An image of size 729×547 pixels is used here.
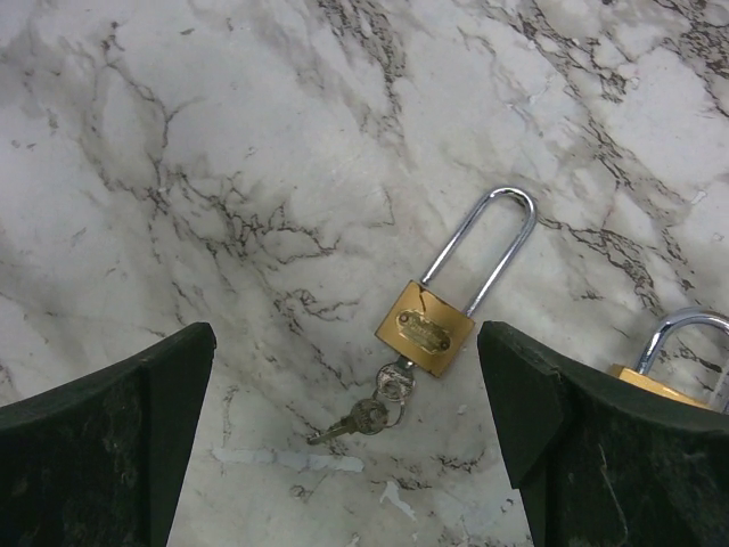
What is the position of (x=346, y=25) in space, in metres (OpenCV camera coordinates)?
(-0.009, -0.108, 0.193)

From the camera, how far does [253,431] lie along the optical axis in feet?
0.608

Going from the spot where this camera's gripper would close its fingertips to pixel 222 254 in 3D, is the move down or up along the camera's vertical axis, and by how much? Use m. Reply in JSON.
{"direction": "up", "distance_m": 0.027}

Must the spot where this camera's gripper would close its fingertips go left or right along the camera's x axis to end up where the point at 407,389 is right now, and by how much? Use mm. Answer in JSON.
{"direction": "right", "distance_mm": 23}

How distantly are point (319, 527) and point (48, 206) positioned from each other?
0.604 feet

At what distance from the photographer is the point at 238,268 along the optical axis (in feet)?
0.625

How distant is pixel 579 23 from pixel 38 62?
24.2 centimetres

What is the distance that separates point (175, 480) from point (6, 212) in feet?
0.543

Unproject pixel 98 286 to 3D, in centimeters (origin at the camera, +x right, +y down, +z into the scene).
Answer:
(-11.8, 0.5, 19.6)

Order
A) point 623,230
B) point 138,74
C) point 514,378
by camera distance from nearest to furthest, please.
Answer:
point 514,378
point 623,230
point 138,74

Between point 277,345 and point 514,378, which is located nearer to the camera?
point 514,378

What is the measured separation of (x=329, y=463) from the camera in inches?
7.13

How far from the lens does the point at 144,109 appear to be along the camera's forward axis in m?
0.200

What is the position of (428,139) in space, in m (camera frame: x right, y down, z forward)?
(0.026, -0.056, 0.186)

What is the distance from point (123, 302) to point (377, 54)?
154mm

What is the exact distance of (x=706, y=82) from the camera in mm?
176

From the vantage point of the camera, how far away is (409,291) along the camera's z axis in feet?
0.563

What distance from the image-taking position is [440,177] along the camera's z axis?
0.604ft

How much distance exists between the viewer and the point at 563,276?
0.177 m

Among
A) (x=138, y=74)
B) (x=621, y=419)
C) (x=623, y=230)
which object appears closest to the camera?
(x=621, y=419)

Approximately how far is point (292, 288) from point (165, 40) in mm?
128

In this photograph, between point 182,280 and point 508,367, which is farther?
point 182,280

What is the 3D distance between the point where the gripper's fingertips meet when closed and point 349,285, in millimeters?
39

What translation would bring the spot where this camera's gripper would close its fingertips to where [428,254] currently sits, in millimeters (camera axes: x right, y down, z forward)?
(32, -27, 33)

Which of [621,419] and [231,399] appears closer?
[621,419]

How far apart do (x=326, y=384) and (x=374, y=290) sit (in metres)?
0.043

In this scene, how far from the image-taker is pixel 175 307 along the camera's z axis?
0.192 metres
